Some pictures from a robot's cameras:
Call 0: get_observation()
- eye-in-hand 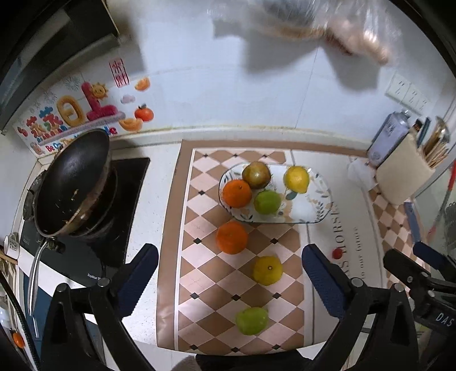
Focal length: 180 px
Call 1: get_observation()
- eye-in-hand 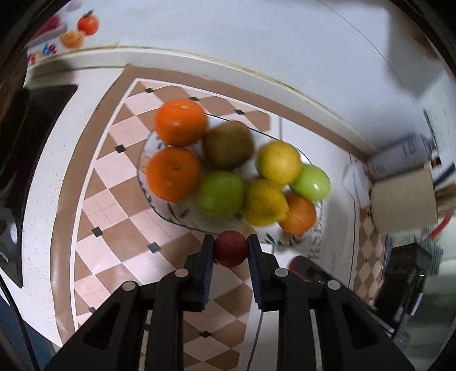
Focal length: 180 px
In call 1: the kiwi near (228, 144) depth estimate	19.5cm
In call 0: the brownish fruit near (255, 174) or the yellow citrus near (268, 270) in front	the yellow citrus
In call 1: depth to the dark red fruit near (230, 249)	10.9cm
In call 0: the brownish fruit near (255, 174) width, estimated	6.1cm
